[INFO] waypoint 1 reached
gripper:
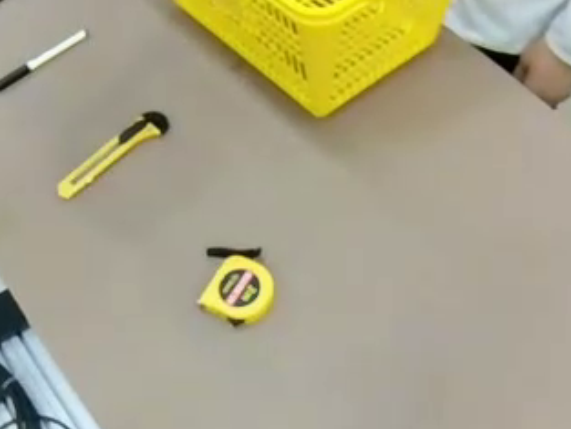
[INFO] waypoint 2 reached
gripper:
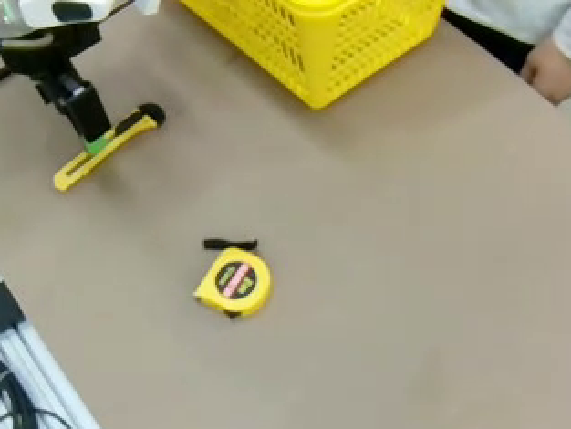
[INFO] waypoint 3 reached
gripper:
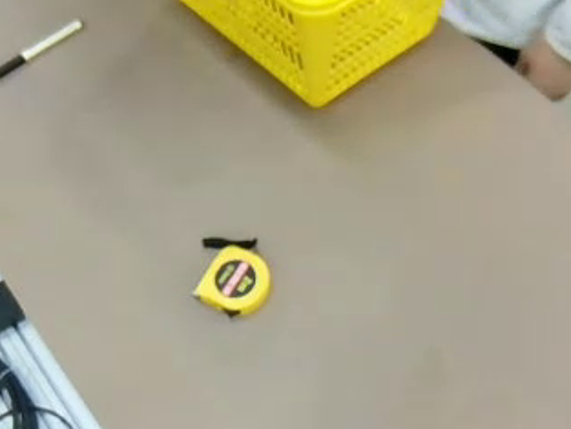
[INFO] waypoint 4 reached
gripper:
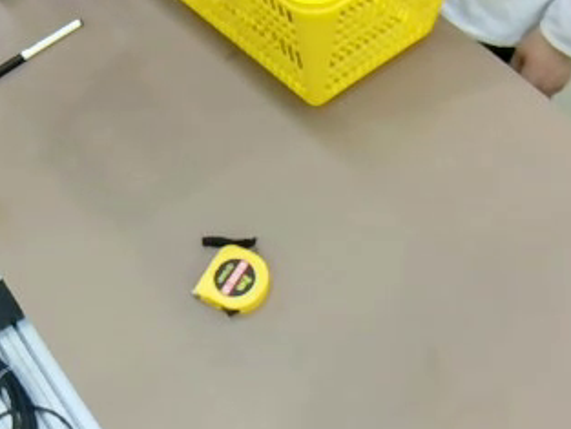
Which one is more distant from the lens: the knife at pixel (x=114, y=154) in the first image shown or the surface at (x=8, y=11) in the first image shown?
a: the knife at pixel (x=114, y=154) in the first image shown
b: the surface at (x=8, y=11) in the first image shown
b: the surface at (x=8, y=11) in the first image shown
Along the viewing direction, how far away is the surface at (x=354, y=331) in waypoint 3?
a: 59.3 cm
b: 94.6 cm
a: 59.3 cm
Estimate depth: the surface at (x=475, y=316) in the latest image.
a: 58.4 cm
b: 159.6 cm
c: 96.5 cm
a: 58.4 cm
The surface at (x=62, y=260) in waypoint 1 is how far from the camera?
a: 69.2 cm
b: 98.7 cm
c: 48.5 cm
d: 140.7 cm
a: 69.2 cm
